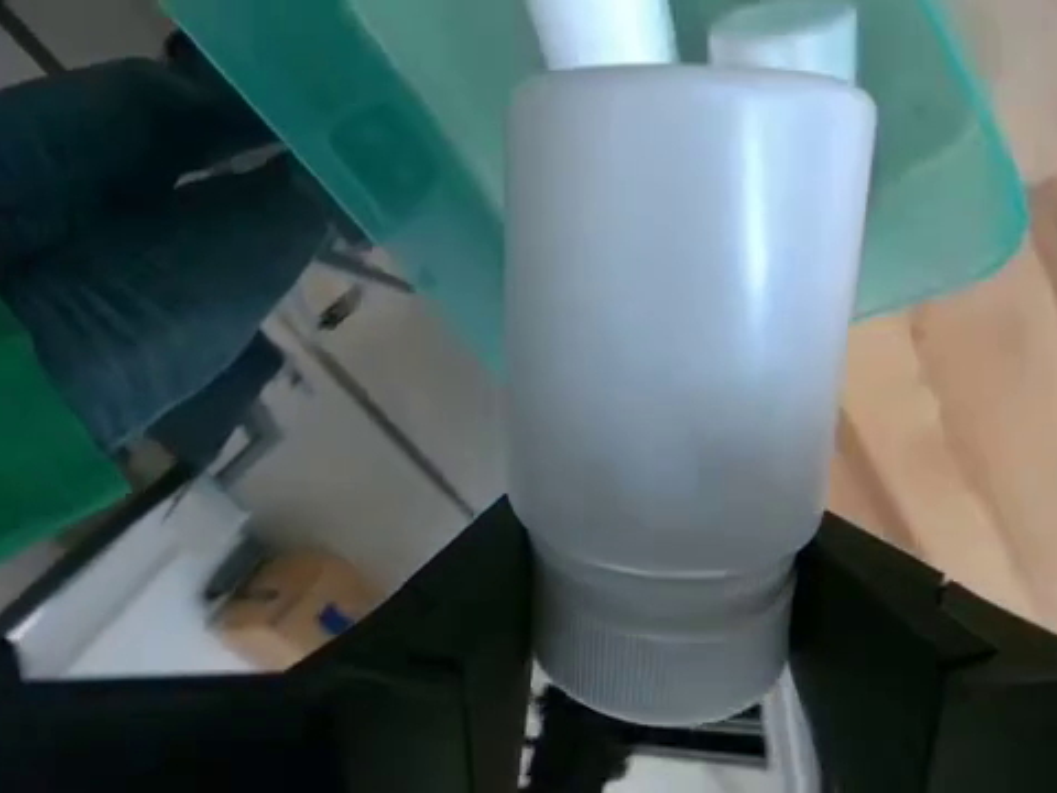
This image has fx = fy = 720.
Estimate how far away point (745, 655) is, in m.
0.084
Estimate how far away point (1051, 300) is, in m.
0.242
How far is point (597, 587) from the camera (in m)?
0.082
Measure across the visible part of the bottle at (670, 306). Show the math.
Physical span ≈ 7.2 cm
Endpoints: (623, 718), (699, 66)
Apparent span = sqrt((699 - 623)^2 + (718 - 66)^2) = 656 px
